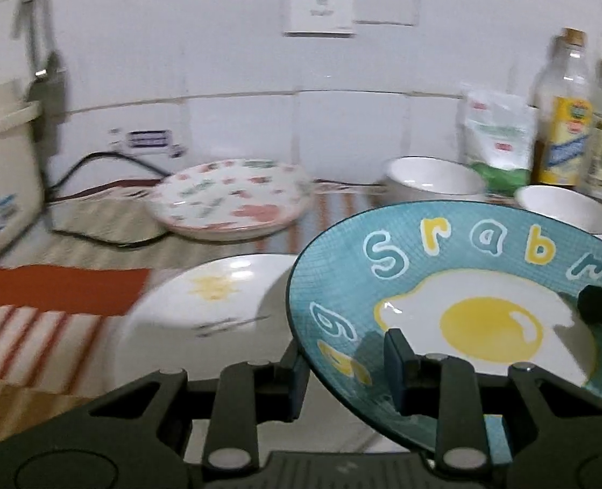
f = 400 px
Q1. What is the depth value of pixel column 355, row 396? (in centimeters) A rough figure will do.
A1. About 13 cm from the camera.

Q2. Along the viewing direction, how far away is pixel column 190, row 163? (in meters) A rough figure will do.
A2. The camera is 0.55 m from pixel column 190, row 163.

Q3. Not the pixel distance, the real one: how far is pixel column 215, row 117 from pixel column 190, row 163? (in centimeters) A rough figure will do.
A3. roughly 8 cm

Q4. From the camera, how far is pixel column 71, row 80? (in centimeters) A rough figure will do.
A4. Maybe 48 cm.

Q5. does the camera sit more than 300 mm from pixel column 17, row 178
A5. yep

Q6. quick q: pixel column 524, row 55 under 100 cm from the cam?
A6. yep

